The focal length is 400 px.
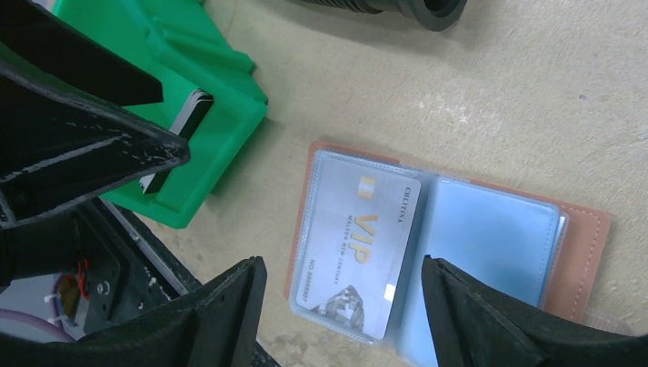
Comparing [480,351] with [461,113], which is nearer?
[480,351]

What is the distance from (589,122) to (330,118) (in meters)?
0.139

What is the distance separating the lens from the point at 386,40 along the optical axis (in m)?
0.220

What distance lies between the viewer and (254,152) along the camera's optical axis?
28.9cm

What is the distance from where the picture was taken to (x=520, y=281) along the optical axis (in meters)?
0.161

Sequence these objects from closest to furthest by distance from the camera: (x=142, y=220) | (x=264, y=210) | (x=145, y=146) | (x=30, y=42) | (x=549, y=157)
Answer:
1. (x=549, y=157)
2. (x=145, y=146)
3. (x=30, y=42)
4. (x=264, y=210)
5. (x=142, y=220)

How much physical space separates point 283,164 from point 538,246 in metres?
0.167

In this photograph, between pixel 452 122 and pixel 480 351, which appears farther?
pixel 452 122

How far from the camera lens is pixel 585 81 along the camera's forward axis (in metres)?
0.160

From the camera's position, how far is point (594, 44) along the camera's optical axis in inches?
6.21

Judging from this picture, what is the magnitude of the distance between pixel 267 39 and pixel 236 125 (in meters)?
0.073

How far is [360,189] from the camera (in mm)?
206

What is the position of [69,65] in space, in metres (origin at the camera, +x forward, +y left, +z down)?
(0.235, 0.147, -0.068)

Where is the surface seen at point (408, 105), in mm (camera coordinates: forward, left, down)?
(212, -46, -42)

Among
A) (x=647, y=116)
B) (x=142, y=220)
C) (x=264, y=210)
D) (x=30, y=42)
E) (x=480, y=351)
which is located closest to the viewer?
(x=480, y=351)

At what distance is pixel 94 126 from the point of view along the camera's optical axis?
17.5cm

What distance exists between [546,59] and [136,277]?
14.79 inches

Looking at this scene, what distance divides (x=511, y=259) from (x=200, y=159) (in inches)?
7.79

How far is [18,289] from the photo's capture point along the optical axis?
502mm

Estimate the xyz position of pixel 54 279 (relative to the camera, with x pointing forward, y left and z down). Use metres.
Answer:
(0.492, 0.324, 0.115)

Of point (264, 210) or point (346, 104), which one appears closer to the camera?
point (346, 104)

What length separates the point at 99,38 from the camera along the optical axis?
322 mm

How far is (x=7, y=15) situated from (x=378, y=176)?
0.208 m
